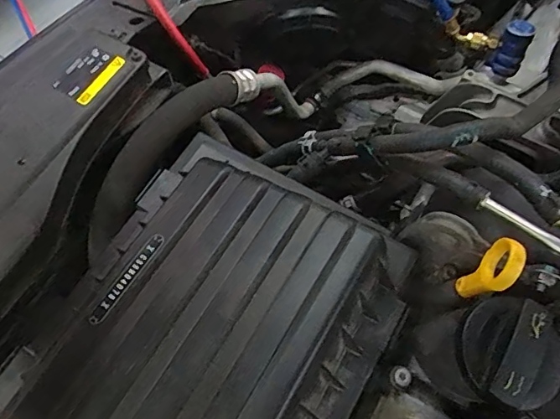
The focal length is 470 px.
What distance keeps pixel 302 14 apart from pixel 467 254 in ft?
1.044

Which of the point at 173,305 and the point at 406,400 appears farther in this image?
the point at 406,400

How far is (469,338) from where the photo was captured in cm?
27.7

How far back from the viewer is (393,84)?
22.86 inches

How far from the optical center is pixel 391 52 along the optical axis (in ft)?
1.792

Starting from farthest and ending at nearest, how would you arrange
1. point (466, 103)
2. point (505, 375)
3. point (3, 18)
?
point (3, 18)
point (466, 103)
point (505, 375)

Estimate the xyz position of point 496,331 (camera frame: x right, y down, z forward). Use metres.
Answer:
(0.127, 0.071, 0.274)

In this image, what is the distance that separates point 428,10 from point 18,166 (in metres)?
0.413

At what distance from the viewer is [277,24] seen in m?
0.520

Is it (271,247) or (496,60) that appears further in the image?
(496,60)

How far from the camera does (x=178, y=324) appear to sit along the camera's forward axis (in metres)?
0.283

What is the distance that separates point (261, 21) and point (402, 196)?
247 mm

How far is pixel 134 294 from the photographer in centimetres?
29.8

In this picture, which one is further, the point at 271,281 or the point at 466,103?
the point at 466,103

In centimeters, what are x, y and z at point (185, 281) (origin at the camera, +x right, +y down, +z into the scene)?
(-5.9, 4.6, 29.4)

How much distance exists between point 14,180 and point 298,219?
231 mm

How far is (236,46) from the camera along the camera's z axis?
527 mm

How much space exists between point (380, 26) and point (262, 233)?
13.12 inches

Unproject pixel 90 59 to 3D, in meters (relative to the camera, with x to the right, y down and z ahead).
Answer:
(-0.163, -0.129, 0.403)

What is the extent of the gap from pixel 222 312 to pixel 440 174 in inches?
7.06

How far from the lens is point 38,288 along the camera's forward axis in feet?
1.514

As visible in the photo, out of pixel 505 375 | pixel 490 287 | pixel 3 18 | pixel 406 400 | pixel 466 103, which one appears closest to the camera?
pixel 505 375

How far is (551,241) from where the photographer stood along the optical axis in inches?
11.51
